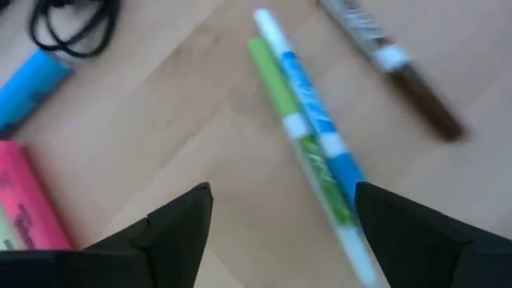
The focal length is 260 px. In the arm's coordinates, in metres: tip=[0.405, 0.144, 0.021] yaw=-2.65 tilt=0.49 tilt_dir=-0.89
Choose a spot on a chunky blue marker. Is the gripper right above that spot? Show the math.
Chunky blue marker: pixel (32, 84)
Where the gripper would land: (282, 189)
Error right in the picture ≈ -0.145 m
Error up in the picture ≈ 0.061 m
Picture right, in the arm's axes = (cos(yaw), sin(yaw)) = (cos(-2.65), sin(-2.65)) = (-0.882, -0.472)
Picture up, in the arm's axes = (-sin(yaw), cos(yaw)) = (0.472, -0.882)
Move = error right × picture right + error up × picture up = -0.145 × (-0.882, -0.472) + 0.061 × (0.472, -0.882) = (0.157, 0.015) m
Target = tip + move = (0.405, 0.144) + (0.157, 0.015) = (0.562, 0.159) m
Distance to move = √(0.157² + 0.015²) = 0.158 m
Lined up (within 0.02 m)? 0.158 ≥ 0.02, so no
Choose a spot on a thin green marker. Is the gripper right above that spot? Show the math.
Thin green marker: pixel (300, 137)
Where the gripper would land: (282, 189)
Error right in the picture ≈ 0.009 m
Error up in the picture ≈ 0.027 m
Picture right, in the arm's axes = (cos(yaw), sin(yaw)) = (cos(-2.65), sin(-2.65)) = (-0.882, -0.472)
Picture up, in the arm's axes = (-sin(yaw), cos(yaw)) = (0.472, -0.882)
Move = error right × picture right + error up × picture up = 0.009 × (-0.882, -0.472) + 0.027 × (0.472, -0.882) = (0.005, -0.028) m
Target = tip + move = (0.405, 0.144) + (0.005, -0.028) = (0.410, 0.116) m
Distance to move = √(0.005² + (-0.028)²) = 0.028 m
Lined up (within 0.02 m)? 0.028 ≥ 0.02, so no
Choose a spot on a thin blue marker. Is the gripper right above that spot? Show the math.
Thin blue marker: pixel (315, 120)
Where the gripper would land: (282, 189)
Error right in the picture ≈ 0.017 m
Error up in the picture ≈ 0.035 m
Picture right, in the arm's axes = (cos(yaw), sin(yaw)) = (cos(-2.65), sin(-2.65)) = (-0.882, -0.472)
Picture up, in the arm's axes = (-sin(yaw), cos(yaw)) = (0.472, -0.882)
Move = error right × picture right + error up × picture up = 0.017 × (-0.882, -0.472) + 0.035 × (0.472, -0.882) = (0.002, -0.039) m
Target = tip + move = (0.405, 0.144) + (0.002, -0.039) = (0.407, 0.105) m
Distance to move = √(0.002² + (-0.039)²) = 0.039 m
Lined up (within 0.02 m)? 0.039 ≥ 0.02, so no
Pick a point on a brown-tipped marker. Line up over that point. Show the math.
Brown-tipped marker: pixel (401, 65)
Where the gripper would land: (282, 189)
Error right in the picture ≈ 0.062 m
Error up in the picture ≈ 0.064 m
Picture right, in the arm's axes = (cos(yaw), sin(yaw)) = (cos(-2.65), sin(-2.65)) = (-0.882, -0.472)
Picture up, in the arm's axes = (-sin(yaw), cos(yaw)) = (0.472, -0.882)
Move = error right × picture right + error up × picture up = 0.062 × (-0.882, -0.472) + 0.064 × (0.472, -0.882) = (-0.024, -0.086) m
Target = tip + move = (0.405, 0.144) + (-0.024, -0.086) = (0.381, 0.058) m
Distance to move = √((-0.024)² + (-0.086)²) = 0.089 m
Lined up already (within 0.02 m)? 0.089 ≥ 0.02, so no
